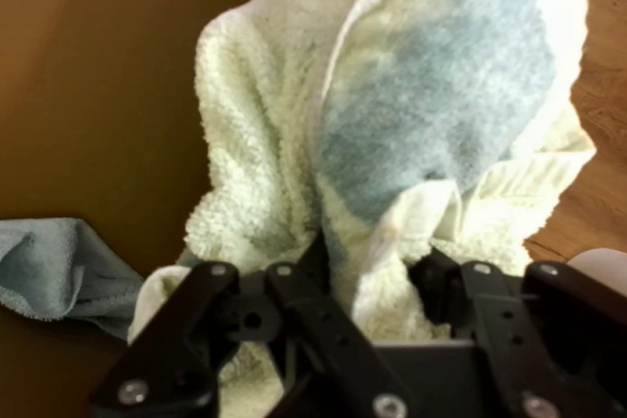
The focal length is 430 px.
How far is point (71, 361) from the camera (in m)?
0.349
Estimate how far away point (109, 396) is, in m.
0.080
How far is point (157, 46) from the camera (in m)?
0.377
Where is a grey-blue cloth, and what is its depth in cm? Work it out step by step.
Location: (38, 265)
Opposite edges: (17, 312), (38, 219)
Span in pixels = √((38 - 17)² + (312 - 219)²) = 95 px
Real span ≈ 8.4 cm
Depth = focal length × real span / span in pixels = 430 × 8.4 / 95 = 38.0 cm
